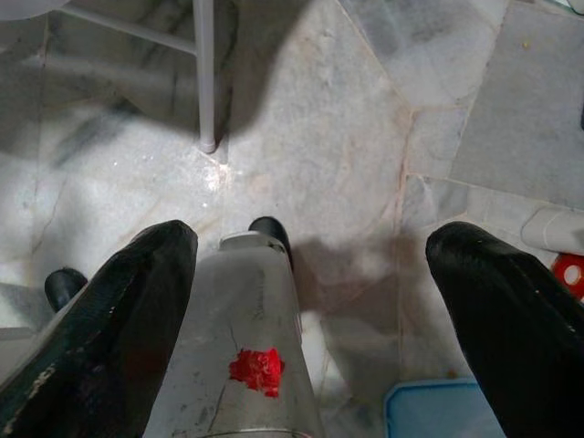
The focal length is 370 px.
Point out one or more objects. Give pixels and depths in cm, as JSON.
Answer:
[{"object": "chair leg", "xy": [204, 72], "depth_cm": 43.7}, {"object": "grey stone floor", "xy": [346, 119], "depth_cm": 60.2}]

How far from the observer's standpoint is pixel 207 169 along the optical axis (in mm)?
595

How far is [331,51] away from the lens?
596 millimetres

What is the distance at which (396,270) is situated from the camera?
2.030 ft

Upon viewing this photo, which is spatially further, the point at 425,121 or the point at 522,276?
the point at 425,121

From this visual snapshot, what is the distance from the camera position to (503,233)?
62.5 cm

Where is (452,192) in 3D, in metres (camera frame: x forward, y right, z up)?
(0.616, 0.266, 0.037)

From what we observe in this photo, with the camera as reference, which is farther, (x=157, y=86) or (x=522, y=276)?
(x=157, y=86)

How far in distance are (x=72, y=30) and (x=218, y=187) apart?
1.085ft

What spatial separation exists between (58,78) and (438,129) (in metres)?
0.614

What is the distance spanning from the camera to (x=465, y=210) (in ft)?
2.029

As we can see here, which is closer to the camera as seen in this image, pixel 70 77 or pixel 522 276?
pixel 522 276

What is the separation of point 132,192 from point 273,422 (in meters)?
0.557

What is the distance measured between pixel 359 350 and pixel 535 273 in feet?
1.974

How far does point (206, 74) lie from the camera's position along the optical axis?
17.35 inches

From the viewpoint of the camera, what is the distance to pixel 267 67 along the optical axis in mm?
591

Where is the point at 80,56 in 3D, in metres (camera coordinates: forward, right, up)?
(0.575, -0.333, 0.248)

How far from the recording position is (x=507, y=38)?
0.612 metres
